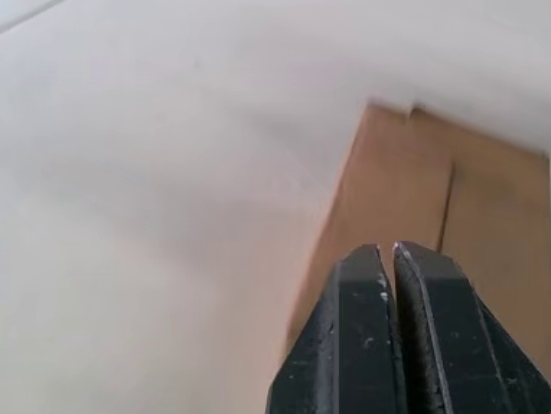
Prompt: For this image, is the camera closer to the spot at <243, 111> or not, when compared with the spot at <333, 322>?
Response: Nope.

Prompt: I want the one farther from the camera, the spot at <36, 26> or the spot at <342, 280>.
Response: spot at <36, 26>

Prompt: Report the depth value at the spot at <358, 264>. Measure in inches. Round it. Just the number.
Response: 3

